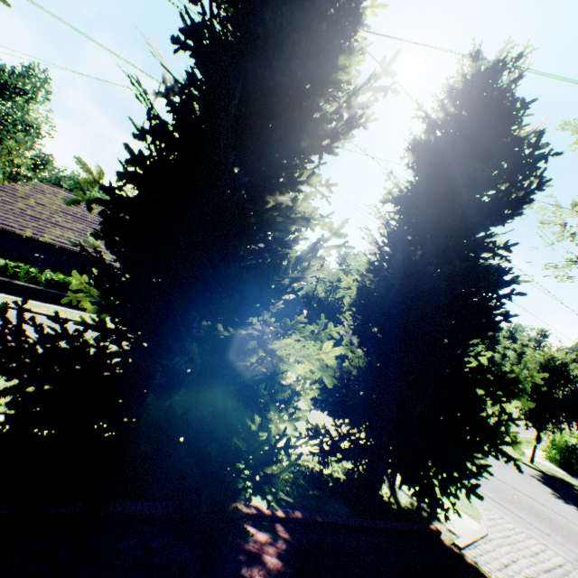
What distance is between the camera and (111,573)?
264cm

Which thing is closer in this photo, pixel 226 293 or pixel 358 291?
pixel 226 293

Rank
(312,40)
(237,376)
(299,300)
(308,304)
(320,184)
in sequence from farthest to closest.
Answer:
1. (299,300)
2. (308,304)
3. (320,184)
4. (312,40)
5. (237,376)

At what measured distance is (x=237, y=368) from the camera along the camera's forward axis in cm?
338

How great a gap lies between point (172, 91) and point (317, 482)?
333 inches

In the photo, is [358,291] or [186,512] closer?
[186,512]

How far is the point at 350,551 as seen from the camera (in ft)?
14.9

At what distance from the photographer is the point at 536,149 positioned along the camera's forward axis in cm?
609

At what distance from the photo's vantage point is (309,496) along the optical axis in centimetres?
591

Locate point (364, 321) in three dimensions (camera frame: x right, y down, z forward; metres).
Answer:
(1.90, 0.81, 7.30)

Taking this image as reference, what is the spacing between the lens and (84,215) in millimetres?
22984

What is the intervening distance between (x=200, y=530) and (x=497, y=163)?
9.06 meters

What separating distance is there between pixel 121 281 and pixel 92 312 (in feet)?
6.26

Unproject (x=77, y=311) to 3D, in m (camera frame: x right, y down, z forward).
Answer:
(-12.79, 1.34, 17.45)

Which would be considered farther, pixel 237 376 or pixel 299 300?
pixel 299 300

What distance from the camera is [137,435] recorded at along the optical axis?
315 centimetres

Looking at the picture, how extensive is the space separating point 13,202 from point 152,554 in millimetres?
26034

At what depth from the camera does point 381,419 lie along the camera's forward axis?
6.37 m

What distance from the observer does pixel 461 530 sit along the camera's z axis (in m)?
7.02

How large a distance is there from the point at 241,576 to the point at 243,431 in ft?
5.13

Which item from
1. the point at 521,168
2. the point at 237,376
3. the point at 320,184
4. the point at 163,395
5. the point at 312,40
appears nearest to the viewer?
the point at 237,376

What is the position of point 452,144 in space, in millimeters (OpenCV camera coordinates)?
(4178, -3692, 7406)

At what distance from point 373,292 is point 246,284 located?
3.90 metres
